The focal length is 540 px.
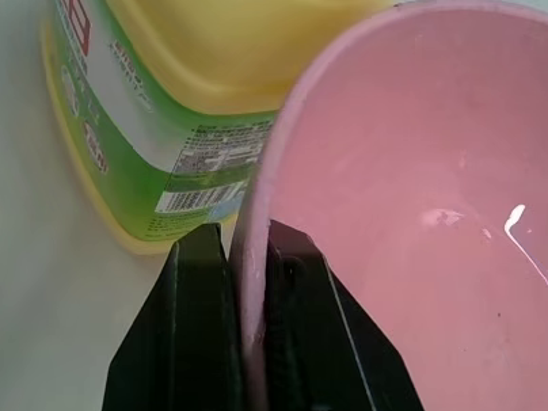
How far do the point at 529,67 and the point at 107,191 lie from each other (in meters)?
0.129

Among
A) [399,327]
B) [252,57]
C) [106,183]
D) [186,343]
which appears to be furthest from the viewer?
[106,183]

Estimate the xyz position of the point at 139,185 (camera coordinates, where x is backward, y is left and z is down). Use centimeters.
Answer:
(-15.8, 4.1, -0.6)

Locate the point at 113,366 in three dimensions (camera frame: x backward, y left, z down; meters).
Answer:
(-0.062, 0.019, 0.019)

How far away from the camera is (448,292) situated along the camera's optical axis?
144mm

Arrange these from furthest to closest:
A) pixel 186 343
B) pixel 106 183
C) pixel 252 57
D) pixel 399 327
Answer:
pixel 106 183 > pixel 399 327 > pixel 252 57 > pixel 186 343

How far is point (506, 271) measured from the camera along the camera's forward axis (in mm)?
154

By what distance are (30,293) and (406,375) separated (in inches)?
6.60

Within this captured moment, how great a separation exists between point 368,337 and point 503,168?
9.9cm

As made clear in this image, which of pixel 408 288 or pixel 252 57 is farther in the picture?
pixel 408 288

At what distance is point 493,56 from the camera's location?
0.126m

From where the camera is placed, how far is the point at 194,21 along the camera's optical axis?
10.0cm

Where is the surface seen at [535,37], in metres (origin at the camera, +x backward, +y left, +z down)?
(-0.123, -0.057, -0.037)

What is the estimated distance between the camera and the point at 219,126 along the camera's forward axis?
0.124 metres

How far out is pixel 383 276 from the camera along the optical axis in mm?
137

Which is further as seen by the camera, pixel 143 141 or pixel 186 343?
pixel 143 141

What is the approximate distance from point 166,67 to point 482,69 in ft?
0.239

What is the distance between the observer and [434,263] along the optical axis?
14.4 cm

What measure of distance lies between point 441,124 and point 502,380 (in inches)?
2.67

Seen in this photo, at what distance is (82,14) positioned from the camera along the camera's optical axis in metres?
0.138

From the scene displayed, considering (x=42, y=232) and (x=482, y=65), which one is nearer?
(x=482, y=65)

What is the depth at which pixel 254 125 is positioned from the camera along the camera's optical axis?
0.422ft
